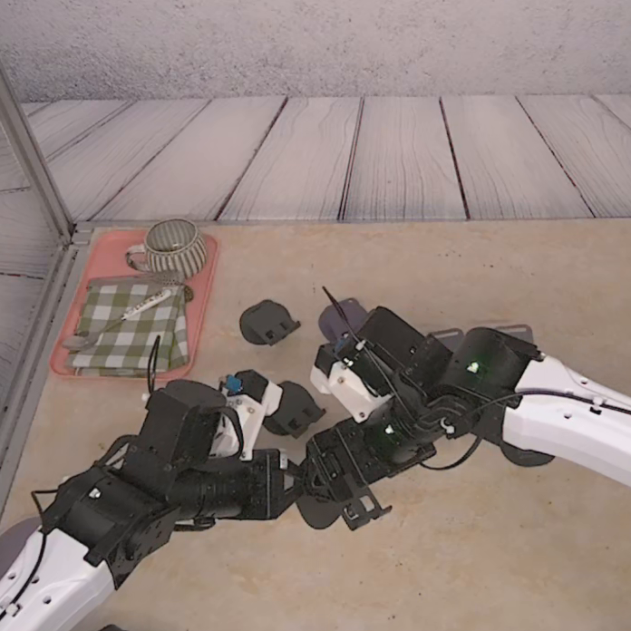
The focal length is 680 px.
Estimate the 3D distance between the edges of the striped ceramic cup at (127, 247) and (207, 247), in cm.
13.0
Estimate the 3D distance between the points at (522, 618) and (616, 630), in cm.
11.0
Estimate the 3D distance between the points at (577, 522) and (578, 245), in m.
0.507
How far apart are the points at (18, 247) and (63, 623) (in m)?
0.788
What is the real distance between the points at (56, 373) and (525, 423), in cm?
77.6
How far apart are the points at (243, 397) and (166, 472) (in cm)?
13.4
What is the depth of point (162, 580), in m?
0.845
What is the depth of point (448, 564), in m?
0.852
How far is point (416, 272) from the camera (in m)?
1.161
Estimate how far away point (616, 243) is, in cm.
121.8
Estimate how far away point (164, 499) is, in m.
0.575
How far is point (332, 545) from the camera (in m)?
0.866
